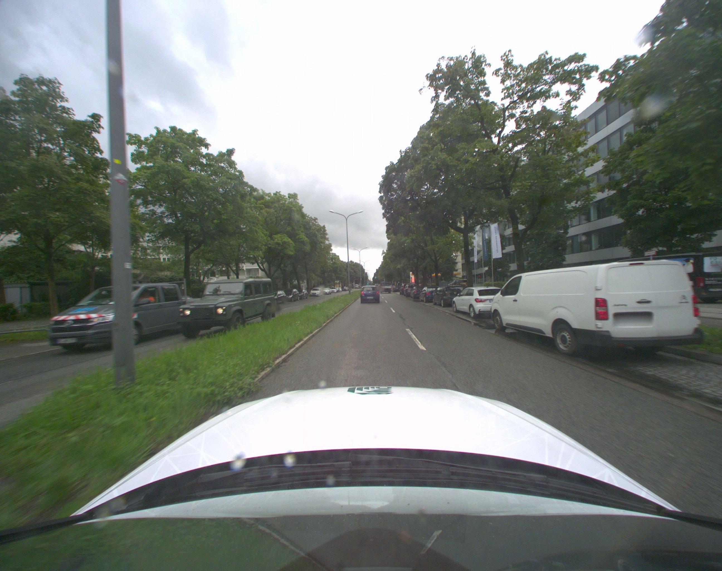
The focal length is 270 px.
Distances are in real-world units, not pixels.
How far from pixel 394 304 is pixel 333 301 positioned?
194 inches

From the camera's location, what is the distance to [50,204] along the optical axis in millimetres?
9973

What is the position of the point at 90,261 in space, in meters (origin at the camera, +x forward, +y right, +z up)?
(19.04, -19.41, 1.54)

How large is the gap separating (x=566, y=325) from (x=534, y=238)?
31908mm

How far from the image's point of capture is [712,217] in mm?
16599

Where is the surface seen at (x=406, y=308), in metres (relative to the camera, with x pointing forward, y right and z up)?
(17.92, 2.67, -1.59)

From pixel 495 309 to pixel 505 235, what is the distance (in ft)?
134

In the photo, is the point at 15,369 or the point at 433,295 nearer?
the point at 15,369

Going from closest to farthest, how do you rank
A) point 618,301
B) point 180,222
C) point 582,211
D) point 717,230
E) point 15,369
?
point 618,301 → point 15,369 → point 582,211 → point 180,222 → point 717,230

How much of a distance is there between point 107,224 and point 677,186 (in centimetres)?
1733

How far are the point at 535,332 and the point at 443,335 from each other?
2.39 m

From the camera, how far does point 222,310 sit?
369 inches

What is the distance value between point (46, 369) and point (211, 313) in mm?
3942

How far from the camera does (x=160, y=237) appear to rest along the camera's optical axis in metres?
20.2

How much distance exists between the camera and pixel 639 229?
18.8 metres

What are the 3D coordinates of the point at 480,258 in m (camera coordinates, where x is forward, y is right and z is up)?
(46.50, 19.76, 4.26)

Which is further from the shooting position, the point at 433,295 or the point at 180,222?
the point at 433,295

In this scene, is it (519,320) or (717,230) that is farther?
(717,230)

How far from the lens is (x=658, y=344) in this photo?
15.8ft

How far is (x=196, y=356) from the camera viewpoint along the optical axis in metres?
3.92

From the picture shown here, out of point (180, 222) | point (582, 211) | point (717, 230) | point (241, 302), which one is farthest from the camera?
point (717, 230)

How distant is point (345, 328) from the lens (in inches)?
386

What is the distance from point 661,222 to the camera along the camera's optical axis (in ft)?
56.9
